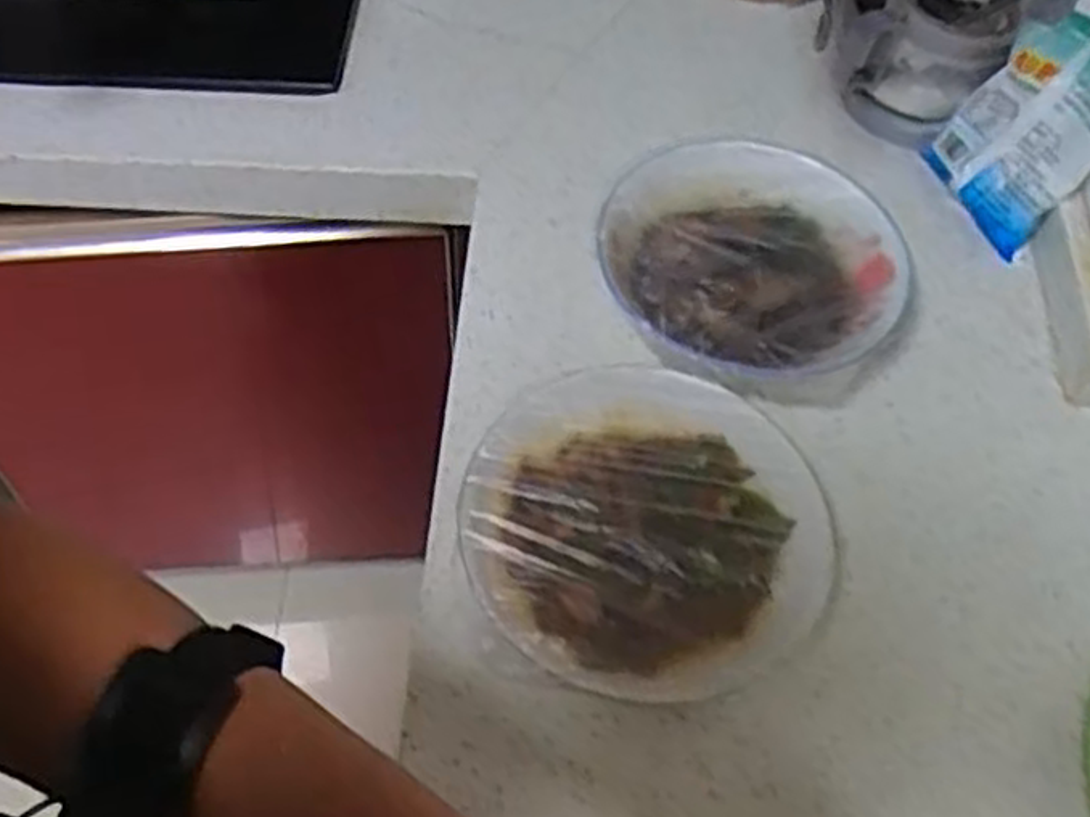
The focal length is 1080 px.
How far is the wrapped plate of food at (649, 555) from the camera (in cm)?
56.3
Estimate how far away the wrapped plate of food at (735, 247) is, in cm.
65.3
